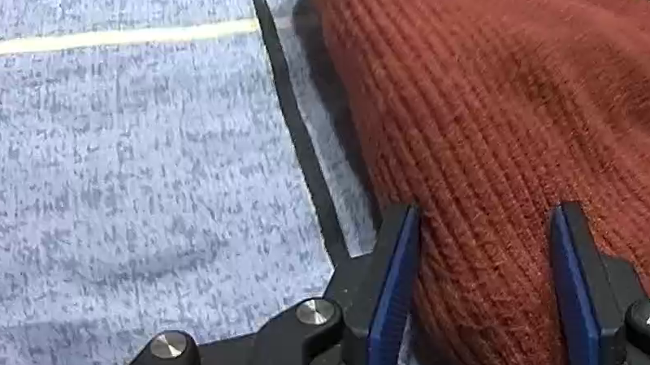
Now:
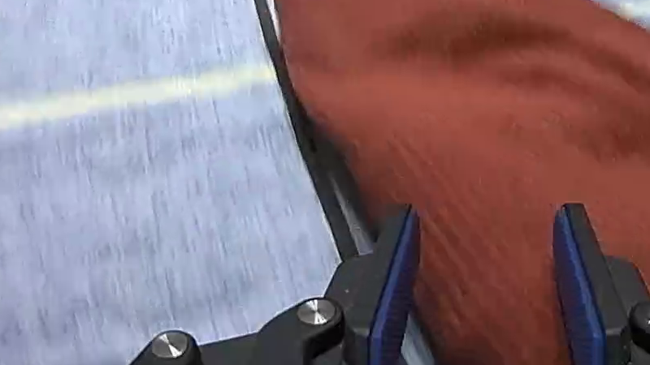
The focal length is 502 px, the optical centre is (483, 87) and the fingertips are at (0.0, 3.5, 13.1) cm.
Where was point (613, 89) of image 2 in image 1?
[612, 72]
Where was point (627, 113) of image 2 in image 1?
[626, 98]
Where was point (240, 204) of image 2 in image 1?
[212, 158]
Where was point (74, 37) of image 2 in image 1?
out of view
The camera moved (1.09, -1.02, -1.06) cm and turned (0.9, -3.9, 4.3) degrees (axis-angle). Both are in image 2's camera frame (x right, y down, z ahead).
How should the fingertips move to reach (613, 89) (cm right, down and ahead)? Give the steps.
In image 1: (612, 72)
Lens distortion: small
Corrected for the turn = (612, 72) rotated by (-0.9, 3.9, -4.3) degrees = (648, 69)
Parallax in x = 648 - 613 = 35 px
Pixels from centre = 648 - 483 = 165 px
Depth = (focal length * move right - pixels from centre * move ahead) / parallax = (502 * 1.09 - 165 * (-1.06)) / 35 = (547.18 - (-174.9)) / 35 = 722.08 / 35 = 20.6 cm
Right of the camera = (x - centre x) * depth / focal length = (613 - 483) * 20.6 / 502 = 5.3 cm
Down from the camera = (y - centre y) * depth / focal length = (89 - 87) * 20.6 / 502 = 0.1 cm
Offset = (right, down, depth) - fingertips = (5.3, 0.1, 20.6) - (0.0, 3.5, 13.1) = (5.3, -3.4, 7.5) cm
Would the fingertips close on that exact spot? no
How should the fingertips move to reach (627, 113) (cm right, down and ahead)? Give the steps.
In image 1: (626, 98)
Lens distortion: small
Corrected for the turn = (626, 98) rotated by (-0.9, 3.9, -4.3) degrees = (664, 94)
Parallax in x = 664 - 627 = 37 px
Pixels from centre = 664 - 483 = 181 px
Depth = (focal length * move right - pixels from centre * move ahead) / parallax = (502 * 1.09 - 181 * (-1.06)) / 37 = (547.18 - (-191.86)) / 37 = 739.04 / 37 = 20.0 cm
Right of the camera ≈ 5.9 cm
Down from the camera ≈ 1.1 cm
Offset = (right, down, depth) - fingertips = (5.9, 1.1, 20.0) - (0.0, 3.5, 13.1) = (5.9, -2.4, 6.9) cm
Would the fingertips close on that exact spot? no
